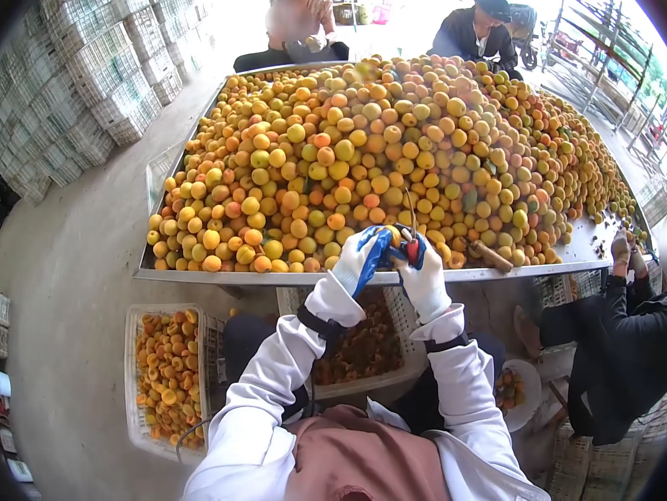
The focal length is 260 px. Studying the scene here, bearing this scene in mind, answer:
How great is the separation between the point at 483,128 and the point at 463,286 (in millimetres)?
644

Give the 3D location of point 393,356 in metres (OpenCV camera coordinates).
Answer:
(0.203, 0.355, 0.795)

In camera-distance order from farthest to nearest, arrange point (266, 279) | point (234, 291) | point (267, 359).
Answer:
1. point (234, 291)
2. point (266, 279)
3. point (267, 359)

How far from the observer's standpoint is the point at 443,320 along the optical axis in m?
0.346

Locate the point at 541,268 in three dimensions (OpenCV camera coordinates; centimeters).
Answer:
(52.4, 4.6, 48.6)

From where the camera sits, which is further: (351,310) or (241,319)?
(241,319)

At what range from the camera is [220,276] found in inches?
20.68

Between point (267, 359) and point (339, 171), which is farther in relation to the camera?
point (339, 171)

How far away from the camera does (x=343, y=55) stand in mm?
1072

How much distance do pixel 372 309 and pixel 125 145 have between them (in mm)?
2234

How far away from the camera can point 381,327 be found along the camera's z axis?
83.5 cm

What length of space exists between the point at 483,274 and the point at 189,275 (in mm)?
664

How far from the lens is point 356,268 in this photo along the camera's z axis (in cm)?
36.4

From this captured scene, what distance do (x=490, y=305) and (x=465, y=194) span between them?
0.583 m

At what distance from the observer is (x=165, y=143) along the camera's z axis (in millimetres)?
1380

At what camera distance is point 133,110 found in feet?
4.223

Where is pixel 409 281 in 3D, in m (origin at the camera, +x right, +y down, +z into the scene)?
(0.115, 0.046, 0.372)

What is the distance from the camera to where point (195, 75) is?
1.800 meters

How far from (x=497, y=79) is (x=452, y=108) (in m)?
0.361

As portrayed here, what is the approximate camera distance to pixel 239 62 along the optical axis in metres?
1.073

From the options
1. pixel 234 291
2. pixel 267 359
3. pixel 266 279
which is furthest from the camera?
pixel 234 291

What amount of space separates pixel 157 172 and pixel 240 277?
933 mm

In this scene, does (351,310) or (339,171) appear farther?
(339,171)
